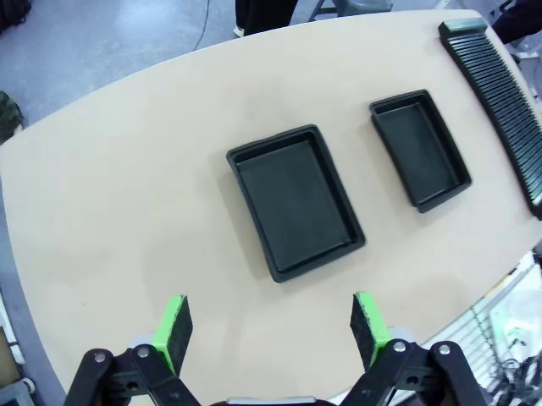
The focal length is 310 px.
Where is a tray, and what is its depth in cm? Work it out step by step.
Position in the image: (307, 226)
Edge pixels: (272, 137), (321, 265)
Size in the image = sqrt((321 - 272)^2 + (265 - 137)^2) = 137 px
Physical size ≈ 18.7 cm
Depth = focal length * physical size / size in the image = 310 * 18.7 / 137 = 42.3 cm
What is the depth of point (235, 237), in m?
0.42
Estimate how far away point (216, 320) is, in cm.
39.6
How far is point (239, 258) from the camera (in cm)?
41.3
